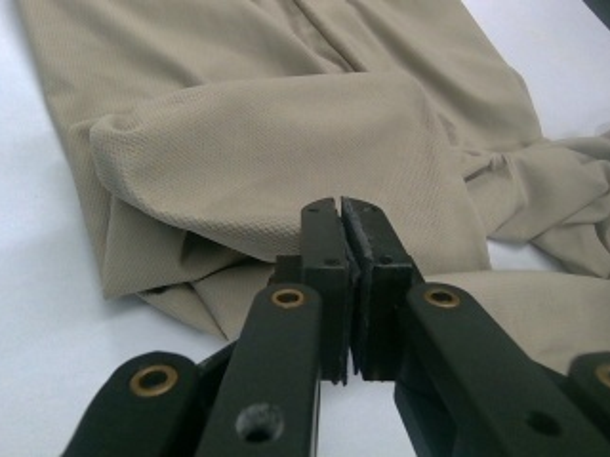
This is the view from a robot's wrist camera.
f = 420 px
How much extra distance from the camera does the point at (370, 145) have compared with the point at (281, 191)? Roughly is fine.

3 centimetres.

